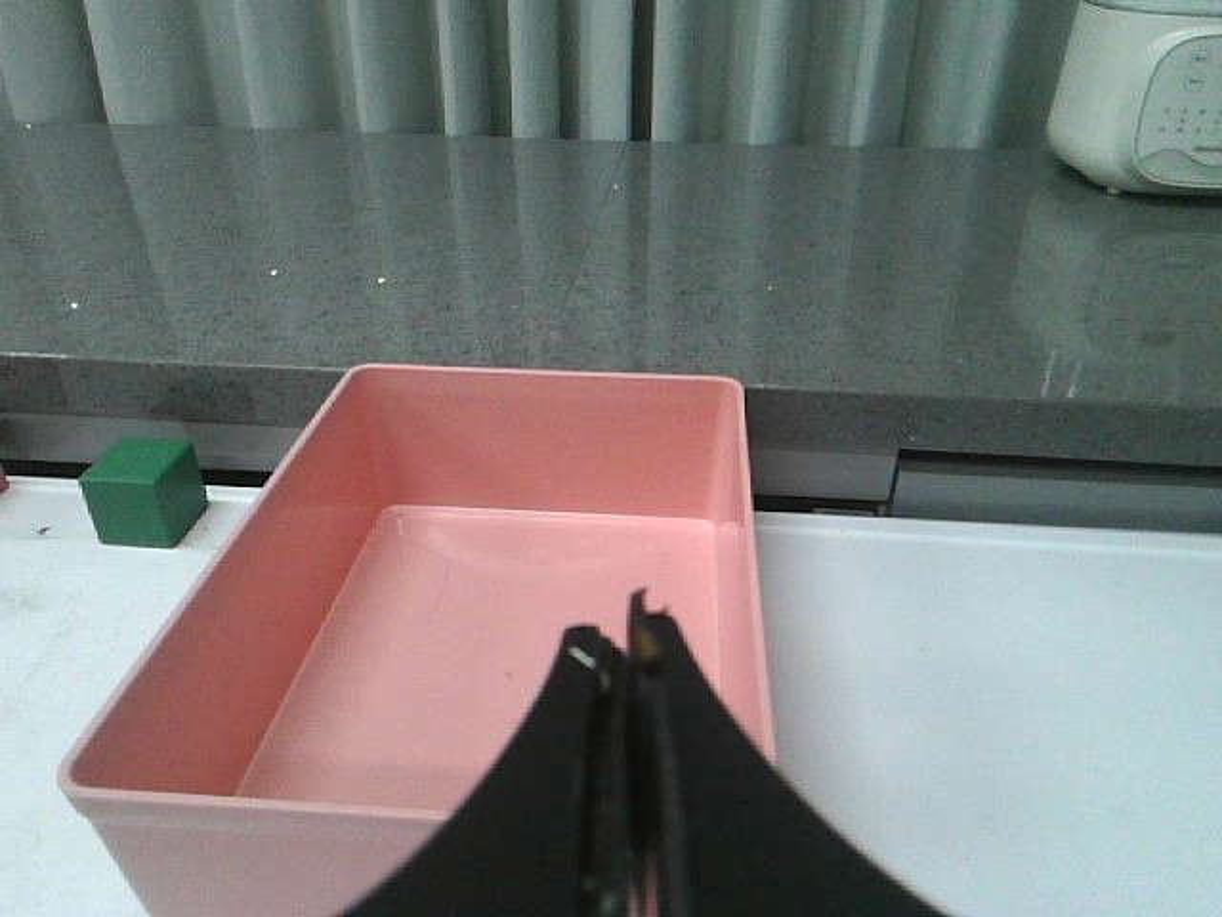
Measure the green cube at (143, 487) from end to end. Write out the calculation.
Physical size ≈ 6.9 cm
Edge pixels: (143, 438), (143, 547)
Apparent size = 547 − 438 = 109 px
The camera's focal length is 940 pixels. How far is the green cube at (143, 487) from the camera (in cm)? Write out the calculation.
Depth = focal length × physical size ÷ apparent size = 940 × 6.9 ÷ 109 = 59.5 cm
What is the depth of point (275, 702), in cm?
46.6
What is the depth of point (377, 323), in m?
0.66
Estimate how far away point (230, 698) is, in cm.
42.0
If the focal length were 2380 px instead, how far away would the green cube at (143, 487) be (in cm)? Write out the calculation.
Depth = focal length × physical size ÷ apparent size = 2380 × 6.9 ÷ 109 = 150.7 cm
